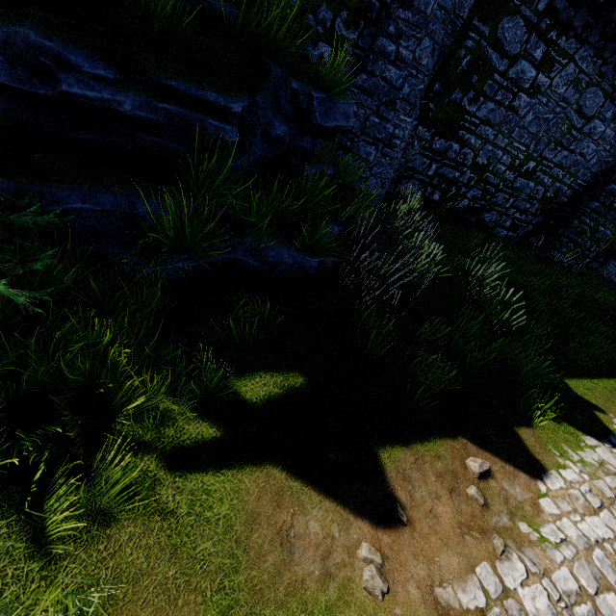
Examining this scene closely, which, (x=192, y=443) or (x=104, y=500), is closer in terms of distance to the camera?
(x=104, y=500)

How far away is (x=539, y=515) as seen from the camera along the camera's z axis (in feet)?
13.5

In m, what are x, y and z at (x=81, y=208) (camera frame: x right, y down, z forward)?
(-2.56, -1.13, 3.48)

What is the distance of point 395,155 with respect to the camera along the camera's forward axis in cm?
941

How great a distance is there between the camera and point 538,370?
6.50 m

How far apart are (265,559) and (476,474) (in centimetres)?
305

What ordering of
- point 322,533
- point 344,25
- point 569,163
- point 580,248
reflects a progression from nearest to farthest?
point 322,533 < point 344,25 < point 569,163 < point 580,248

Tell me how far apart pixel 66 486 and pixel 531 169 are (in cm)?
1715

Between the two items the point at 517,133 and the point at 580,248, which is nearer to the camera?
the point at 517,133

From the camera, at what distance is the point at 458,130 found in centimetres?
1095

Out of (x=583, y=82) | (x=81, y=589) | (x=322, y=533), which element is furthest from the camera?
(x=583, y=82)

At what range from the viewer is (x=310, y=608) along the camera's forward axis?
258 cm

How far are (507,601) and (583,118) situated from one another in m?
16.0

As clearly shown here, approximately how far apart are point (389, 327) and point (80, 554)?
13.9 feet

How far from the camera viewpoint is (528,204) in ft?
47.5

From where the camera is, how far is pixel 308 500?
317cm

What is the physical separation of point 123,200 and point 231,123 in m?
1.74

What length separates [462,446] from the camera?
14.8 feet

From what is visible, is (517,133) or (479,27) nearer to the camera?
(479,27)

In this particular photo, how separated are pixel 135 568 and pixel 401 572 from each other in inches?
92.4

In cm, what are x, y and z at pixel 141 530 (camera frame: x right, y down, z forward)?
(-133, 178, 246)

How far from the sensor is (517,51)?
9547 mm

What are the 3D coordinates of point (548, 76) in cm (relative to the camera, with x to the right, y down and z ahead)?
(806, -777, 1034)
